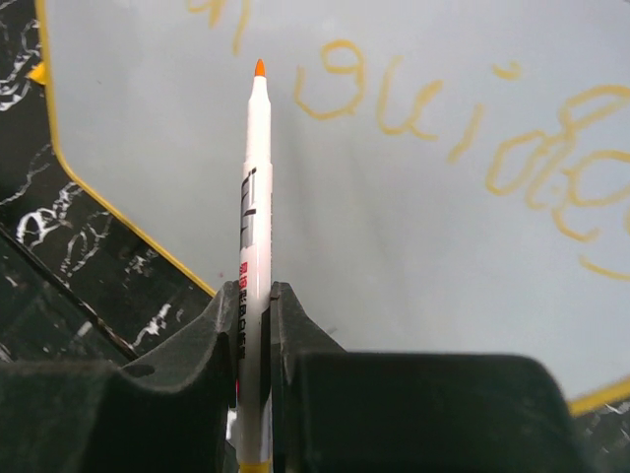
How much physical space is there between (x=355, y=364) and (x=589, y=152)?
146mm

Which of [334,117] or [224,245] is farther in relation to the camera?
[224,245]

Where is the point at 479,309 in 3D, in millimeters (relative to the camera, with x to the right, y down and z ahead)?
(73, 33, 197)

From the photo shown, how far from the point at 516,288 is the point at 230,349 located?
140 mm

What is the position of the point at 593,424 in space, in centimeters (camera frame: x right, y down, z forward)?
(19.3, 13.1, 31.1)

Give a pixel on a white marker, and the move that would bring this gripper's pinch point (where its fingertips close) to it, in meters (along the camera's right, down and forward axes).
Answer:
(257, 197), offset (0.003, -0.031, -0.016)

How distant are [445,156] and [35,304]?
32.9cm

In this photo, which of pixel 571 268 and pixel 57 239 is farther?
pixel 57 239

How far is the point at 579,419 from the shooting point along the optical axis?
0.310 metres

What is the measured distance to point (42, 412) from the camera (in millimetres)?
30

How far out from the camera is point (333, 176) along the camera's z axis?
0.198 meters

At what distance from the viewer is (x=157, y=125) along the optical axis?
236mm

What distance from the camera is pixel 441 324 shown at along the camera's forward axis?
0.213m

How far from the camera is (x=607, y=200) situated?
5.94 inches

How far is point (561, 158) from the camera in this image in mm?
151

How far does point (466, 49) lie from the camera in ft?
0.483

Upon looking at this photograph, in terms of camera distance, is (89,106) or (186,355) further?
(89,106)

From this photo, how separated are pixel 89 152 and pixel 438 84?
9.36 inches
